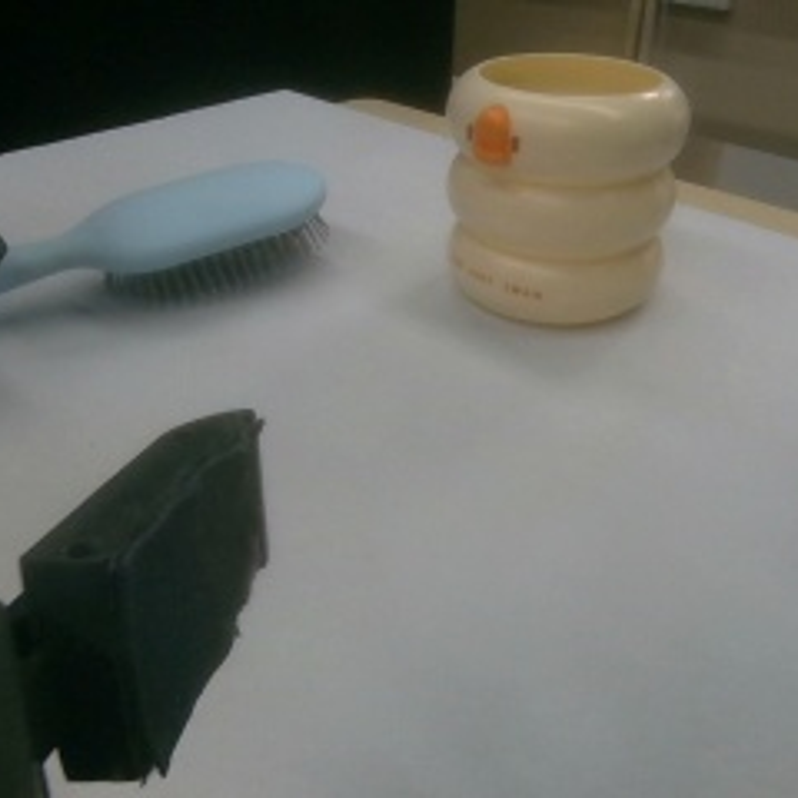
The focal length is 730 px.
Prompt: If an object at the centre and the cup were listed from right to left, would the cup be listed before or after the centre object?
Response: Before.

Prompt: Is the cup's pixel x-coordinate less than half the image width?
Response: No.

